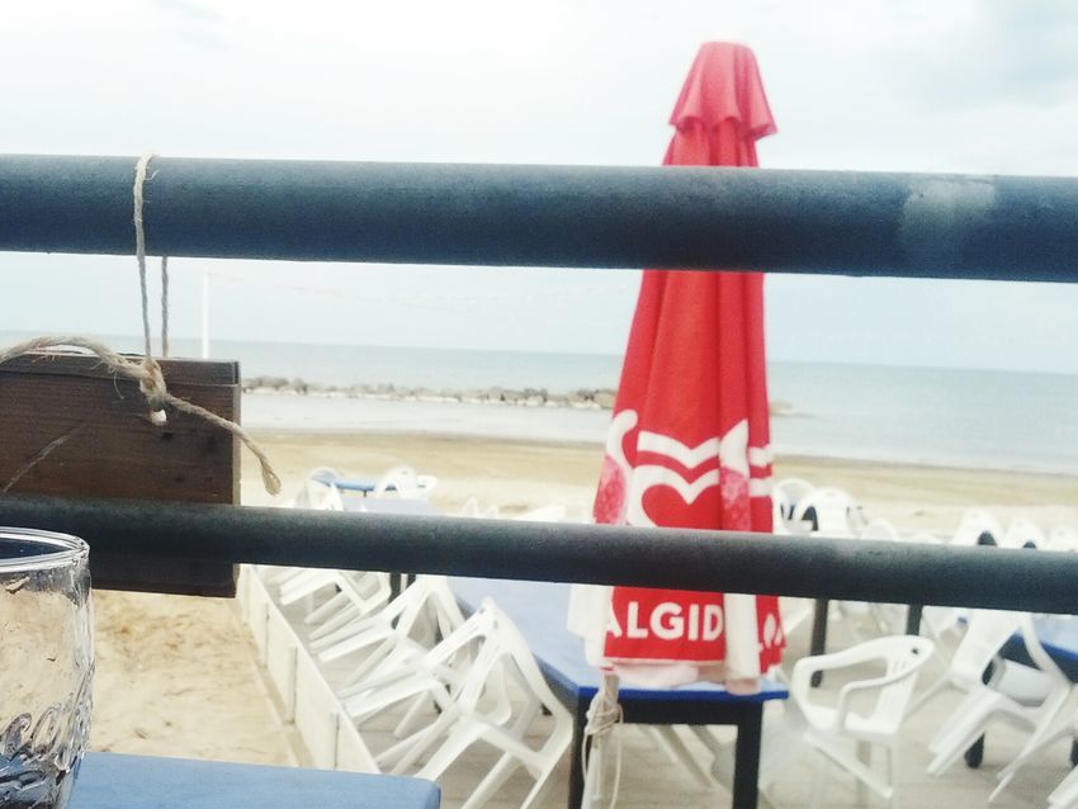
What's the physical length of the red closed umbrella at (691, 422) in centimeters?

138 cm

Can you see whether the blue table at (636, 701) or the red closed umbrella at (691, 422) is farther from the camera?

the blue table

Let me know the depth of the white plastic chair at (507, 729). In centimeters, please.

510 cm

